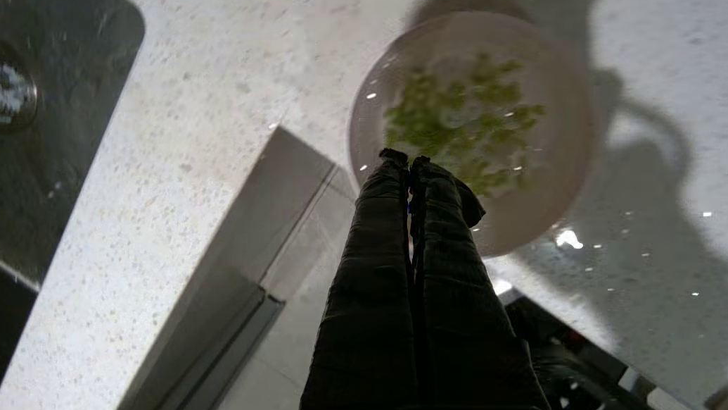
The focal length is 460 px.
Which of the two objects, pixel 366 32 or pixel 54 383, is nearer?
pixel 366 32

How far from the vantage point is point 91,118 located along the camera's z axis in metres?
0.531

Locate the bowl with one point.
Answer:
(557, 162)

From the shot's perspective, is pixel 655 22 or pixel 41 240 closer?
pixel 655 22

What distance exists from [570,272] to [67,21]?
0.544 m

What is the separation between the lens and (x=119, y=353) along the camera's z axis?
0.366 meters

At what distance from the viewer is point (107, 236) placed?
333mm

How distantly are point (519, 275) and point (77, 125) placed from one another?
51.8cm

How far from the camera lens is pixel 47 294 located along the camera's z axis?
1.180 feet

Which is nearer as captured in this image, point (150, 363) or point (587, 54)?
point (587, 54)

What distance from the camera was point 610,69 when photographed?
0.798ft

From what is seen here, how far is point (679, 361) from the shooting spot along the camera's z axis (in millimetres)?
286

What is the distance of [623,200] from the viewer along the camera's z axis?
0.263 m

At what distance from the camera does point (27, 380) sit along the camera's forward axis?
0.397 meters

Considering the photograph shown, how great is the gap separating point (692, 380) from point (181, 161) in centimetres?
35.5

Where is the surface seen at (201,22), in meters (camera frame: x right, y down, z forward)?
(-0.096, -0.108, 0.273)

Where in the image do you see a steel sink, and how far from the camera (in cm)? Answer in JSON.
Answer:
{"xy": [8, 111], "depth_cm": 55.3}

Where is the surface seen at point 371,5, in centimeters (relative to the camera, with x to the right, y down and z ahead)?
(0.4, -10.9, 25.4)

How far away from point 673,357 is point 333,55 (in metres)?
0.278

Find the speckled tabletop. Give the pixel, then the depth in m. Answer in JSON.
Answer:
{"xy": [205, 56], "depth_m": 0.279}
